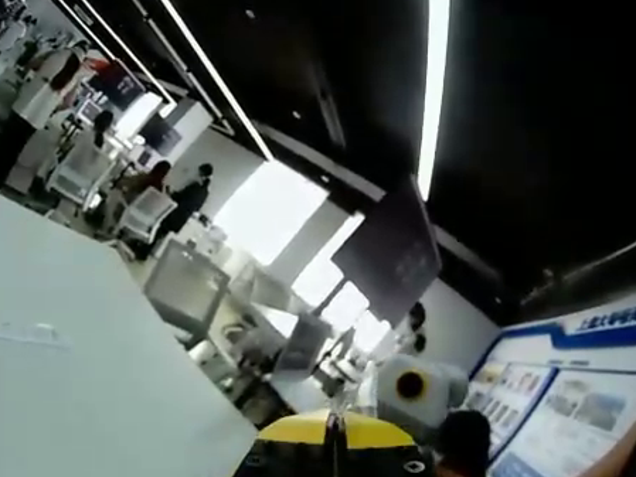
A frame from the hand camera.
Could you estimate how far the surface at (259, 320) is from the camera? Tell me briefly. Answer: Close to 2.20 m.
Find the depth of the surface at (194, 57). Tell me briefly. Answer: That's 4.19 m.
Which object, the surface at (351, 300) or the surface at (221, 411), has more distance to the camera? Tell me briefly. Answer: The surface at (351, 300).
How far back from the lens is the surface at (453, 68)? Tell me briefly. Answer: Roughly 1.79 m from the viewpoint.
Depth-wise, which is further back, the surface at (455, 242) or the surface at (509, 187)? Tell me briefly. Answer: Probably the surface at (455, 242).
